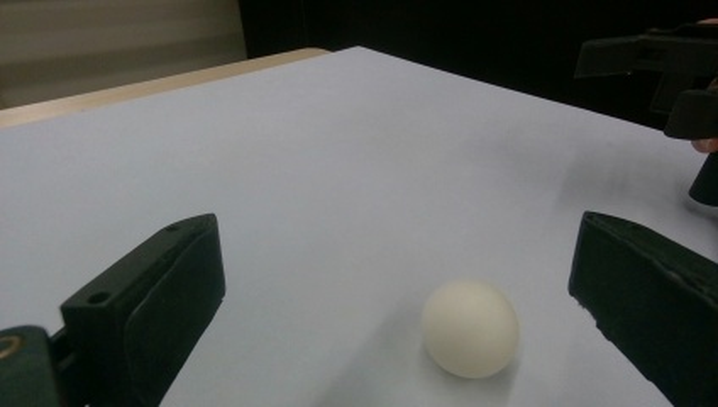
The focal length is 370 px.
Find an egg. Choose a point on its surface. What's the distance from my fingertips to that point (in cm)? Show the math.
Where the fingertips would meet: pixel (390, 228), depth ≈ 11.4 cm
Egg: pixel (469, 319), depth ≈ 14.6 cm
Ahead = object depth − fingertip depth = 14.6 − 11.4 = 3.2 cm
Right of the fingertips ≈ 3.5 cm
Down from the fingertips ≈ 3.9 cm
Straight-line distance = √(ahead² + right² + down²) = √(3.2² + 3.5² + 3.9²) = 6.1 cm
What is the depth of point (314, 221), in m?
0.24
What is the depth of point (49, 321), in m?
0.17
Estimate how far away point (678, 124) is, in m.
0.18
